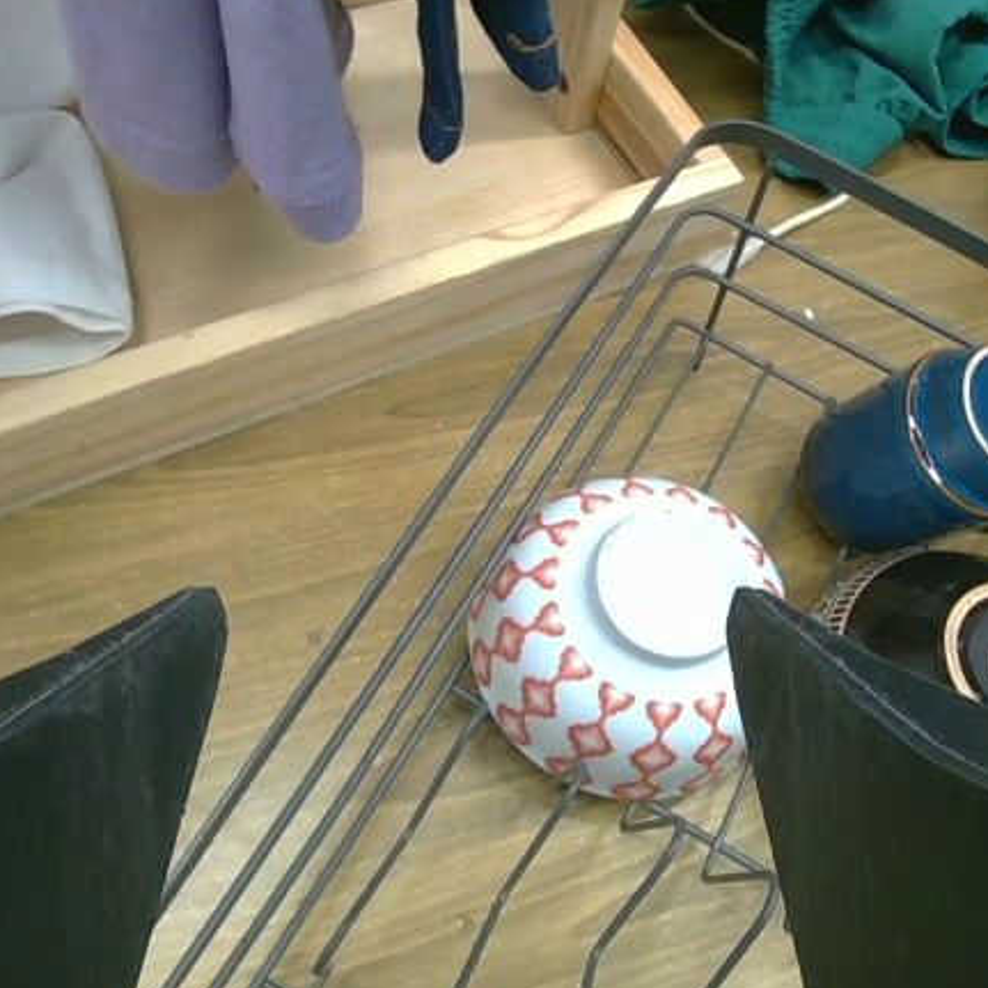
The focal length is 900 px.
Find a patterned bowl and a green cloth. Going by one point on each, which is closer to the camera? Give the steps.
Patterned bowl: pixel (594, 631), depth ≈ 27.6 cm
Green cloth: pixel (897, 40), depth ≈ 45.2 cm
Comparison: 27.6 < 45.2
Closer to the camera: patterned bowl
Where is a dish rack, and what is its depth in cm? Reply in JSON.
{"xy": [418, 883], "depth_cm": 30.7}
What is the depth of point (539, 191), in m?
0.444
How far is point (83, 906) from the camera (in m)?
0.102
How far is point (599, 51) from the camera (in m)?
0.423
